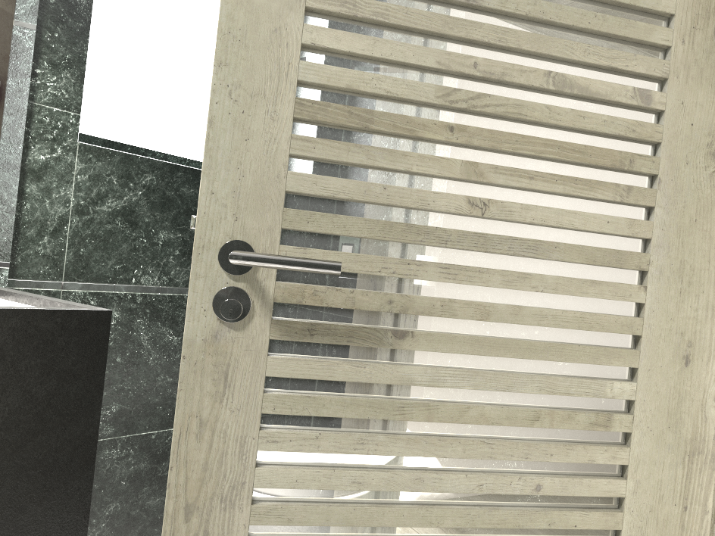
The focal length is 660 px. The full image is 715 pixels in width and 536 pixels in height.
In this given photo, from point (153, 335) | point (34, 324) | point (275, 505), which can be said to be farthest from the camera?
point (153, 335)

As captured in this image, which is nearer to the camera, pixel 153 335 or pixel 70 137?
pixel 70 137

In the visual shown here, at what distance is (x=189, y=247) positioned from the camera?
2.70m

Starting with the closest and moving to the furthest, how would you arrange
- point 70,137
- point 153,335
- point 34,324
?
point 34,324 < point 70,137 < point 153,335

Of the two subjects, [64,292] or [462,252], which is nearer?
[462,252]

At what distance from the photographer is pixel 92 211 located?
2406mm

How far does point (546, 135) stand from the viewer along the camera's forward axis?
1.26 m

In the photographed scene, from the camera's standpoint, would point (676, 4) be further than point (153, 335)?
No

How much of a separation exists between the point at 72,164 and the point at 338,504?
1.63m

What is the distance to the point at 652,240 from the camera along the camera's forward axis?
4.15 feet

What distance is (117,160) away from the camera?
246 centimetres

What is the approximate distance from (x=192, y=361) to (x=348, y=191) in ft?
1.31

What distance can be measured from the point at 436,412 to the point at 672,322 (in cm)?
52

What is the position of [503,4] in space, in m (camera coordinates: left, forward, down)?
(-0.28, 1.23, -0.50)

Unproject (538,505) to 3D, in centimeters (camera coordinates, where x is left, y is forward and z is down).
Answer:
(-35, 127, 47)

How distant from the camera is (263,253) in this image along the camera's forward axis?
1.20 metres

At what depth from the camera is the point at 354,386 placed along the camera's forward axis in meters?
1.23

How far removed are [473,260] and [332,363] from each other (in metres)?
0.33

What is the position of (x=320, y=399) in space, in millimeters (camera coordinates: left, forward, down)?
(66, 1209, 236)

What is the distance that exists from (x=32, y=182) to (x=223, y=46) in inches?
52.5

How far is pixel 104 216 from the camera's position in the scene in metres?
2.44

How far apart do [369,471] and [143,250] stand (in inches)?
63.6

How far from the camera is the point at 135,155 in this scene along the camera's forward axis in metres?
2.50
